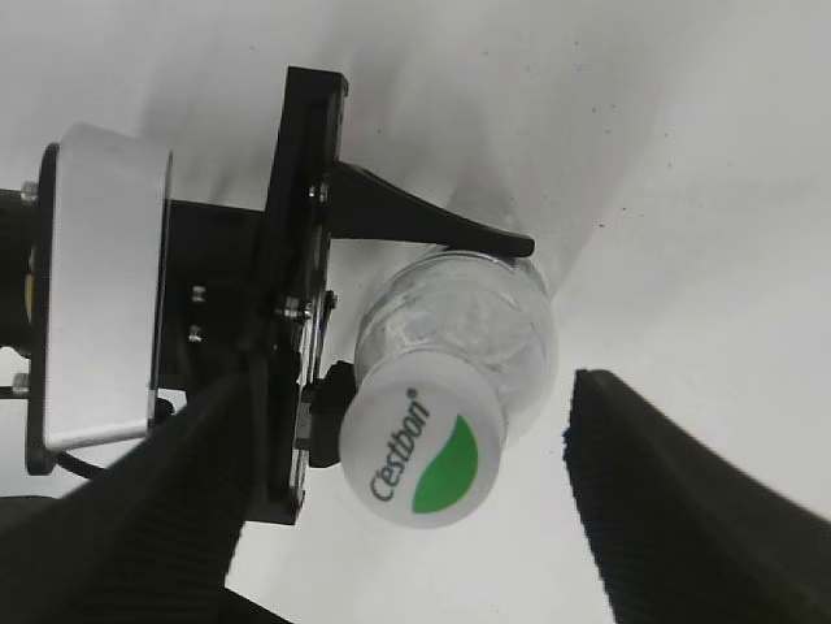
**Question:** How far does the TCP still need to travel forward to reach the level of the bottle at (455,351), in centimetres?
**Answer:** 2.1 cm forward.

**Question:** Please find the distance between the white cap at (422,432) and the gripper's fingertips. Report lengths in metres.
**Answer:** Around 0.004 m to the white cap at (422,432).

